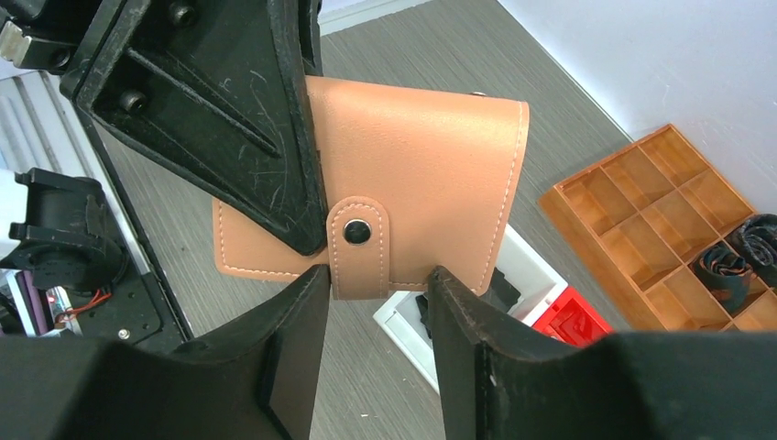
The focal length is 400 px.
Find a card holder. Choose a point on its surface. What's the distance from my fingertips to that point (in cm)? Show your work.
Where the fingertips would meet: at (375, 273), depth ≈ 14.9 cm
Card holder: at (431, 174), depth ≈ 12.6 cm
Forward = object depth - fingertip depth = 12.6 - 14.9 = -2.3 cm
Right of the fingertips ≈ 1.8 cm
Down from the fingertips ≈ -3.4 cm
Total distance = sqrt(forward^2 + right^2 + down^2) = sqrt((-2.3)^2 + 1.8^2 + (-3.4)^2) = 4.5 cm
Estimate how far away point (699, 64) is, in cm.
54.0
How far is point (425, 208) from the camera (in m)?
0.131
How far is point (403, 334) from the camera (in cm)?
42.5
